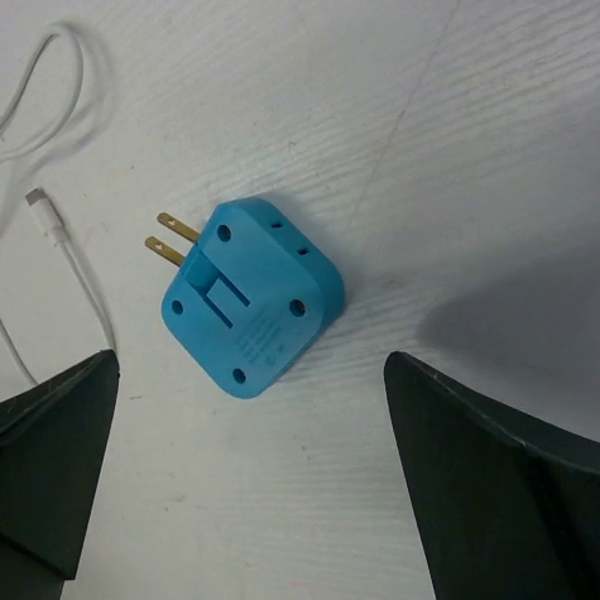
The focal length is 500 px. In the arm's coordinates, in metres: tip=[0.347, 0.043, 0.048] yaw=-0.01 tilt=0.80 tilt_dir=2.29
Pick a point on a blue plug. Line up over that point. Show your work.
Blue plug: at (254, 293)
Spot straight below the gripper: (287, 342)
Error right in the image ≈ -0.013 m
Error up in the image ≈ 0.015 m
Image right, in the arm's axes = (cos(yaw), sin(yaw)) = (cos(-0.01), sin(-0.01)) = (1.000, -0.010)
Image up, in the arm's axes = (-sin(yaw), cos(yaw)) = (0.010, 1.000)
Move = error right * image right + error up * image up = -0.013 * (1.000, -0.010) + 0.015 * (0.010, 1.000) = (-0.013, 0.015) m
Target = tip + move = (0.347, 0.043) + (-0.013, 0.015) = (0.334, 0.058) m
Length of the move = sqrt((-0.013)^2 + 0.015^2) = 0.01985 m
Already lined up (within 0.02 m)? 0.01985 < 0.02, so yes
